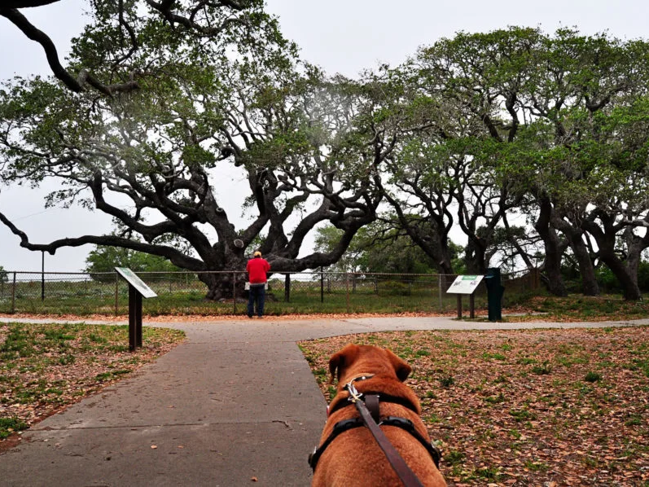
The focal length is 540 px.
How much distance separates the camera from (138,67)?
1051cm

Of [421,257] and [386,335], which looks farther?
[421,257]

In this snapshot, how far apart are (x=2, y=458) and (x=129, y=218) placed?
941 inches

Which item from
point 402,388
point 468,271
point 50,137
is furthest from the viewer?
point 468,271

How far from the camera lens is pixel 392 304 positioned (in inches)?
771

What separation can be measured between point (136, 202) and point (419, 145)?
13505 millimetres

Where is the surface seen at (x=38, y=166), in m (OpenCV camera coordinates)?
(-12.50, -3.37, 24.01)

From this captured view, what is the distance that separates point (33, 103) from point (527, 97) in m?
19.9

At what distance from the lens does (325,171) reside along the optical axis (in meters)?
23.1

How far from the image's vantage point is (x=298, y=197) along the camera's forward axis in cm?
2795

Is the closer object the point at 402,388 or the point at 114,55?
the point at 402,388

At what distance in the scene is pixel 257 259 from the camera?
14.8 m

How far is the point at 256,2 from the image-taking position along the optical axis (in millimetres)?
9367

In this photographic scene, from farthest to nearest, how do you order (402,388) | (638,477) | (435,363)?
(435,363)
(638,477)
(402,388)

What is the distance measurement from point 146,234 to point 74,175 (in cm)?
415

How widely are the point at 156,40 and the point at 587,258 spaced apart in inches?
866

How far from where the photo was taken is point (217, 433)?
4204 mm

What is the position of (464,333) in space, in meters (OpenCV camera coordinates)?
(3.00, 1.92, 11.56)

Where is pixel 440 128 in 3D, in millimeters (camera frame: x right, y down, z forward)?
(4833, -4813, 22600)

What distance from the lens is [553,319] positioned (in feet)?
51.3

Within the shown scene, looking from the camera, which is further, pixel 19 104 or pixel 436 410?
pixel 19 104

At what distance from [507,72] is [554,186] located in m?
5.20

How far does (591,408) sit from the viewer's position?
5032 millimetres
